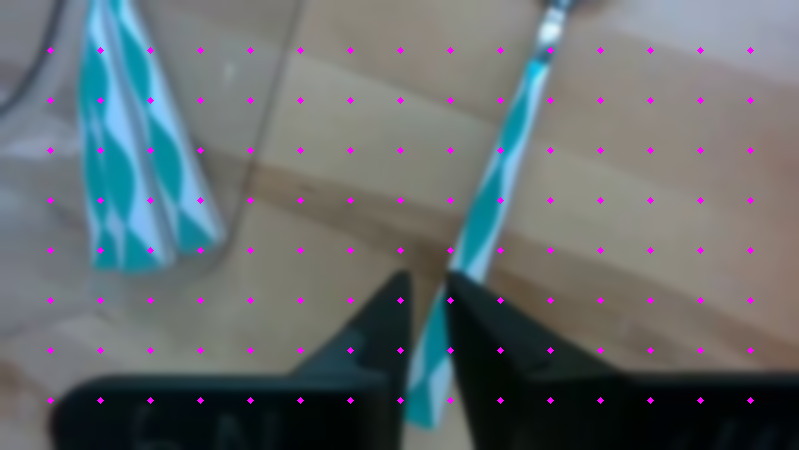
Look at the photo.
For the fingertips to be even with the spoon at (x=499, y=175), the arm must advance 3.3 cm.
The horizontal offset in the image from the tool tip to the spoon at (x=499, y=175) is 2.3 cm to the right.
